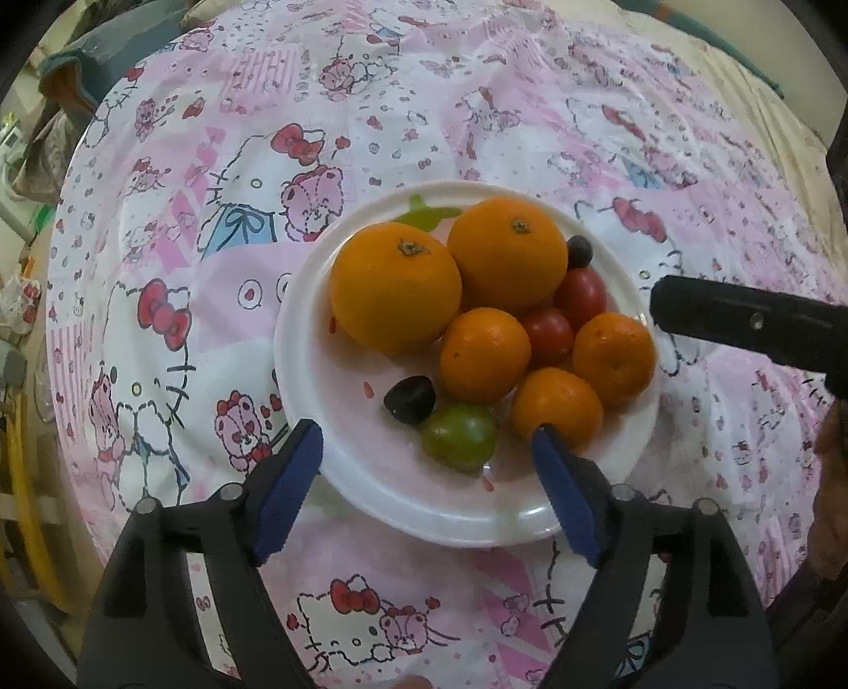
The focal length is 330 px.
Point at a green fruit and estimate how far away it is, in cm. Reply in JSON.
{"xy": [460, 434], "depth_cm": 13.3}
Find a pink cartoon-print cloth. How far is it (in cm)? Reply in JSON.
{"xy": [281, 115], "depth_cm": 22.1}
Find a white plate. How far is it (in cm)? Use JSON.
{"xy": [375, 462], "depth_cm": 13.1}
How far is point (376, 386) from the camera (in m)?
0.157
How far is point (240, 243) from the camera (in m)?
0.165
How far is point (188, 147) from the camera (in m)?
0.192
